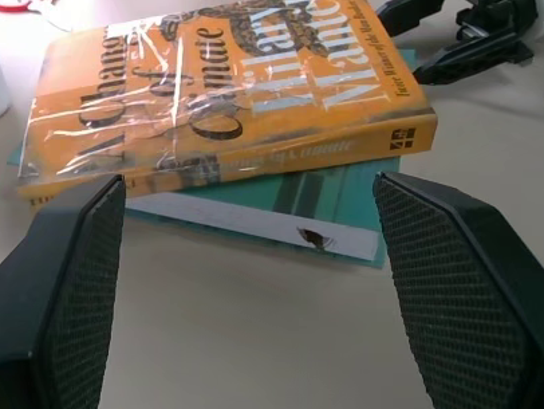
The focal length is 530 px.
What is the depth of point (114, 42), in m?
0.37
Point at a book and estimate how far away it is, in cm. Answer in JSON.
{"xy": [290, 82], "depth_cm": 30.5}
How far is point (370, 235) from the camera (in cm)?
27.7
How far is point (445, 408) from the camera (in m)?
0.08
